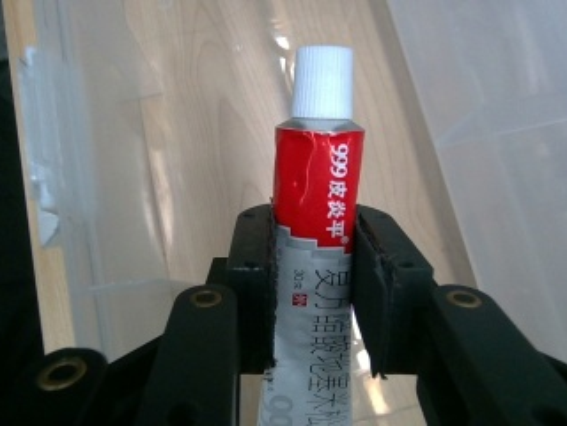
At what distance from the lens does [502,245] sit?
0.769 feet

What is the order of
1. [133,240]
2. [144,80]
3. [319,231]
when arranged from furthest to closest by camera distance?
[144,80], [133,240], [319,231]

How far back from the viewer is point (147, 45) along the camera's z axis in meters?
0.25

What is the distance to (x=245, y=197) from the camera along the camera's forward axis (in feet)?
0.76

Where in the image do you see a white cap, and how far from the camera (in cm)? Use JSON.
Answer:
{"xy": [325, 82], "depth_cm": 9.1}

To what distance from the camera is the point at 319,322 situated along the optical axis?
0.311 ft

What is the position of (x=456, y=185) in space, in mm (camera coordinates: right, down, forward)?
(107, -17, 241)

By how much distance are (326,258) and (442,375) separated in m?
0.04

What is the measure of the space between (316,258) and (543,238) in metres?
0.21

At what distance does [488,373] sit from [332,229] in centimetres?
4.6

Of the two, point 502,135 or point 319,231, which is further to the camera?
point 502,135

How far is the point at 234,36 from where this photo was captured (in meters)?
0.25

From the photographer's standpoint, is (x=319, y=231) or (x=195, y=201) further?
(x=195, y=201)

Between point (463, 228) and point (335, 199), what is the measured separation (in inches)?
6.86

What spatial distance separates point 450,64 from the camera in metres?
0.26

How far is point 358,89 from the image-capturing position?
0.823 feet

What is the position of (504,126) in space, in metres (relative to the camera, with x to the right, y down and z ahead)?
(0.143, -0.056, 0.250)

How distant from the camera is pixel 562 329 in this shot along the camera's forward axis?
0.23 meters
